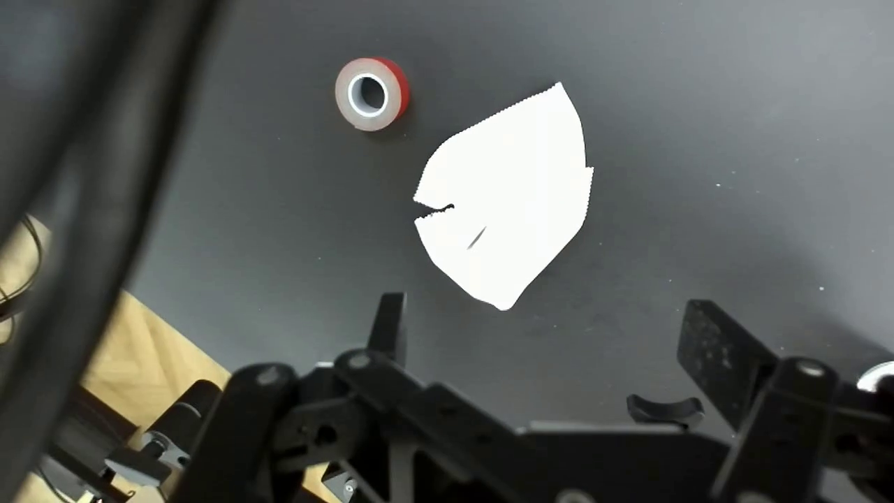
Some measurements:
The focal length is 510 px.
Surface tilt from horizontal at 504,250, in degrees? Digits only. 0
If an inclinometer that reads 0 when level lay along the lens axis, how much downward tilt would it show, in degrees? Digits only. 63
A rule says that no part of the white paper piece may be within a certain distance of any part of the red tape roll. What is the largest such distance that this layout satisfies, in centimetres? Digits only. 4.0
